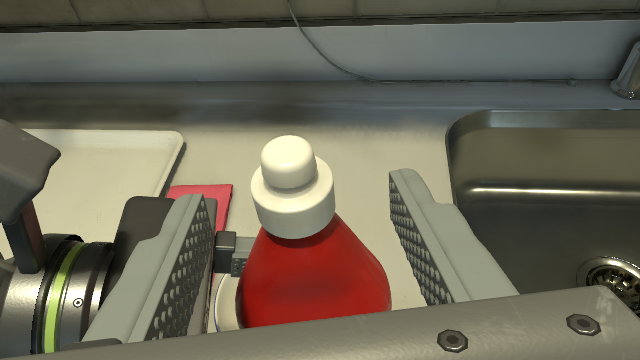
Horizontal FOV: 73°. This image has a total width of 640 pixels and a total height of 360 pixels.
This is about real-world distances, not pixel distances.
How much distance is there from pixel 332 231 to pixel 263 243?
28mm

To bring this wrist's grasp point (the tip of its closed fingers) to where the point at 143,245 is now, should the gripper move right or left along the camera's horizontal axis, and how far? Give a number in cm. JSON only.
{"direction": "left", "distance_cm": 4.4}

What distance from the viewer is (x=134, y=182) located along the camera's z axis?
2.094 feet

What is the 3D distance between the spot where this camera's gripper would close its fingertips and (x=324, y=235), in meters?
0.016

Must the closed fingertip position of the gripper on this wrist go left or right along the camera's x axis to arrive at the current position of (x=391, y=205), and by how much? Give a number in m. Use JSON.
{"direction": "right", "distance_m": 0.034}

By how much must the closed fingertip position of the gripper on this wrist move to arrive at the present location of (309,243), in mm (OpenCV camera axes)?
(4, 15, 1)

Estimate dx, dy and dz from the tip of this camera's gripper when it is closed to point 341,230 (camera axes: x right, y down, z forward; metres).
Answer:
(0.016, 0.011, 0.014)

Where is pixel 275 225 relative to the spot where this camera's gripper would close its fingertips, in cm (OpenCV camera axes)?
(-0.8, 0.7, -0.9)

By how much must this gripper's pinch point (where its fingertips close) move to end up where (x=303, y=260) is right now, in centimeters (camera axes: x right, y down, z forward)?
(0.1, 2.1, 0.4)

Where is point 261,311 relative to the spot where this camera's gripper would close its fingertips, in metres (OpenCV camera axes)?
(-0.018, 0.048, 0.028)

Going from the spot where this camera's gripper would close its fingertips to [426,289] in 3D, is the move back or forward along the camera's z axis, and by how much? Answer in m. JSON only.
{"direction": "back", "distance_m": 0.044}

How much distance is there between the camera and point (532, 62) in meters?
0.713

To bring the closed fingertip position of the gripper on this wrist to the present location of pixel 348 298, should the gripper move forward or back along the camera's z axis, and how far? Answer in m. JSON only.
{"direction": "forward", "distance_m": 0.024}

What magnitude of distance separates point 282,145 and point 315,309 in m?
0.079

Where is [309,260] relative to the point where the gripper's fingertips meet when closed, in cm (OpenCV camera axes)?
(0.4, 2.2, 0.4)

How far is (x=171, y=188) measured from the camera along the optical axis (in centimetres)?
61.2

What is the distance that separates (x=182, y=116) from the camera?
74.1cm

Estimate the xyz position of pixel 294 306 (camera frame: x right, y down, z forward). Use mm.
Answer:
(-11, 54, 186)

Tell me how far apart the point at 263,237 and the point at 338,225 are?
0.100 feet

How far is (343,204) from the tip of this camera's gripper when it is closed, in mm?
423
